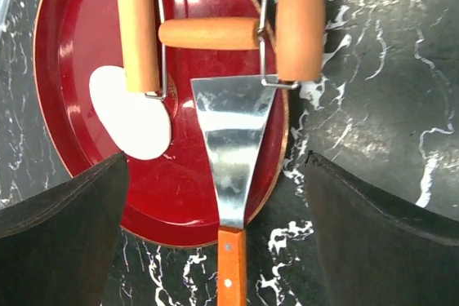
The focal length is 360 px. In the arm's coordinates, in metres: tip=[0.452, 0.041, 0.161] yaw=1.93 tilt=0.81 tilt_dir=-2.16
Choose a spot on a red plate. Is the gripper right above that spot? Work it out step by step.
Red plate: pixel (170, 212)
Where the gripper would land: (306, 96)
Gap right in the picture ~ -0.138 m
Gap up in the picture ~ -0.138 m
Picture right, in the arm's axes = (cos(yaw), sin(yaw)) = (cos(1.93), sin(1.93)) = (-0.352, 0.936)
Picture up, in the arm's axes = (-sin(yaw), cos(yaw)) = (-0.936, -0.352)
Move = gap right * picture right + gap up * picture up = -0.138 * (-0.352, 0.936) + (-0.138) * (-0.936, -0.352) = (0.178, -0.081) m
Goal = tip + move = (0.452, 0.041) + (0.178, -0.081) = (0.630, -0.040) m
Distance to move = sqrt(0.178**2 + (-0.081)**2) = 0.196 m
Lined up (within 0.02 m)? 0.196 >= 0.02, so no
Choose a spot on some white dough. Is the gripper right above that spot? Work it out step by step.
White dough: pixel (134, 117)
Where the gripper would land: (306, 96)
Gap right in the picture ~ -0.175 m
Gap up in the picture ~ -0.038 m
Picture right, in the arm's axes = (cos(yaw), sin(yaw)) = (cos(1.93), sin(1.93)) = (-0.352, 0.936)
Picture up, in the arm's axes = (-sin(yaw), cos(yaw)) = (-0.936, -0.352)
Move = gap right * picture right + gap up * picture up = -0.175 * (-0.352, 0.936) + (-0.038) * (-0.936, -0.352) = (0.097, -0.150) m
Goal = tip + move = (0.452, 0.041) + (0.097, -0.150) = (0.549, -0.109) m
Distance to move = sqrt(0.097**2 + (-0.150)**2) = 0.179 m
Lined up (within 0.02 m)? 0.179 >= 0.02, so no
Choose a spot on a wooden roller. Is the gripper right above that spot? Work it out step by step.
Wooden roller: pixel (136, 20)
Where the gripper would land: (306, 96)
Gap right in the picture ~ -0.141 m
Gap up in the picture ~ 0.057 m
Picture right, in the arm's axes = (cos(yaw), sin(yaw)) = (cos(1.93), sin(1.93)) = (-0.352, 0.936)
Picture up, in the arm's axes = (-sin(yaw), cos(yaw)) = (-0.936, -0.352)
Move = gap right * picture right + gap up * picture up = -0.141 * (-0.352, 0.936) + 0.057 * (-0.936, -0.352) = (-0.004, -0.152) m
Goal = tip + move = (0.452, 0.041) + (-0.004, -0.152) = (0.448, -0.111) m
Distance to move = sqrt((-0.004)**2 + (-0.152)**2) = 0.152 m
Lined up (within 0.02 m)? 0.152 >= 0.02, so no
